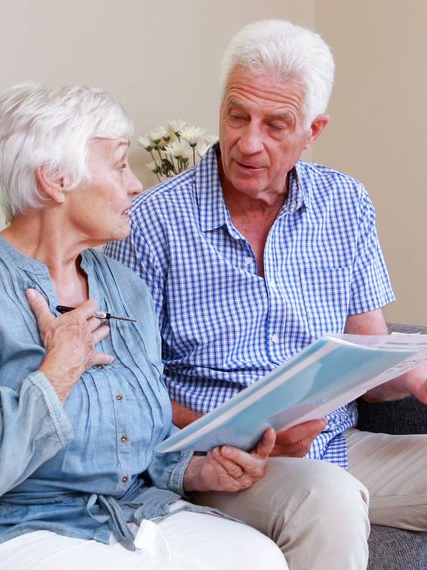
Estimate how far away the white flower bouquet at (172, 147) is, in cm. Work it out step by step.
Opposite edges: (149, 170), (214, 137)
Actual size ≈ 23.1 cm
Apparent size = √((214 − 149)² + (170 − 137)²) = 73 px
Focal length ≈ 1030 px
Distance = focal length × actual size ÷ apparent size = 1030 × 23.1 ÷ 73 = 325.9 cm
